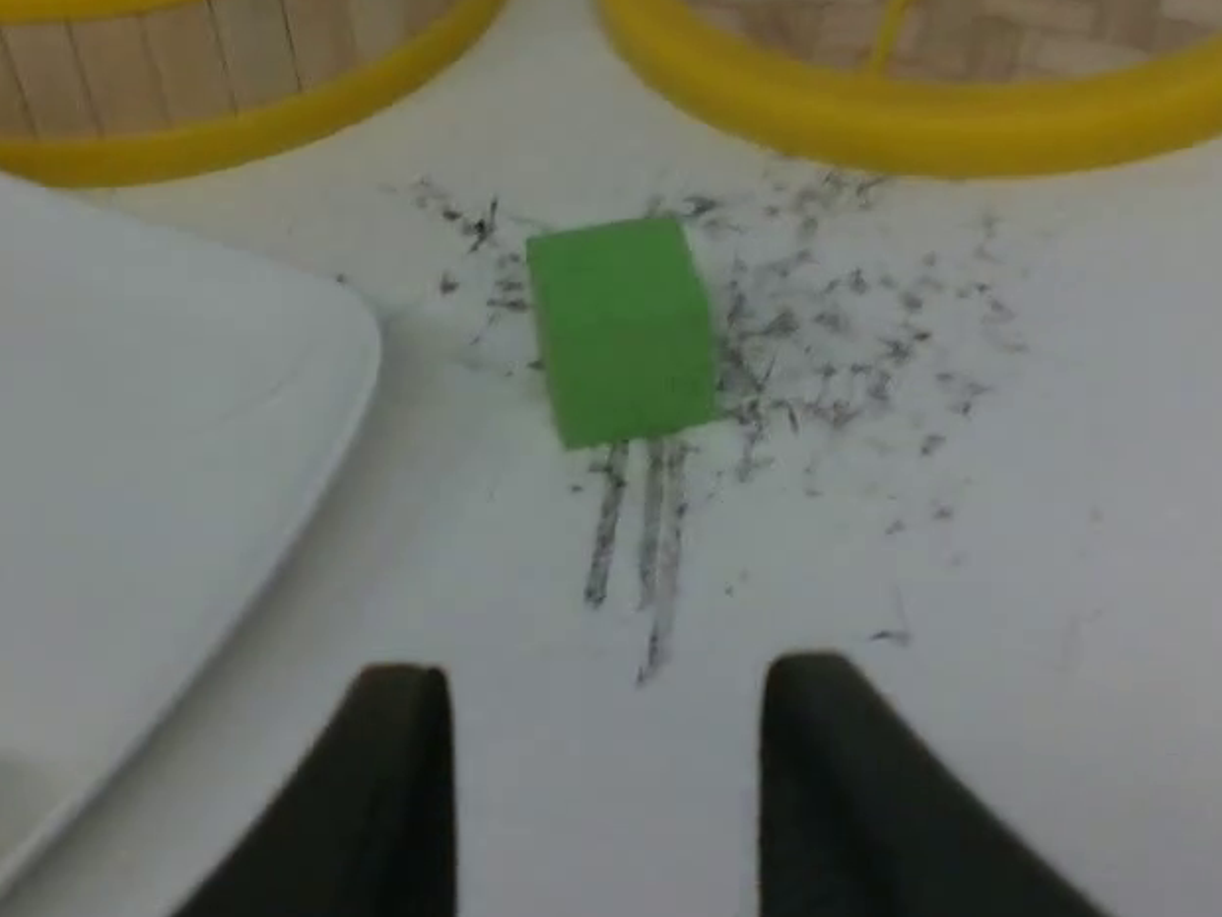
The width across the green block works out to 3.6 cm.
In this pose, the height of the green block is 3.4 cm.
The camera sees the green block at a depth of 37.6 cm.
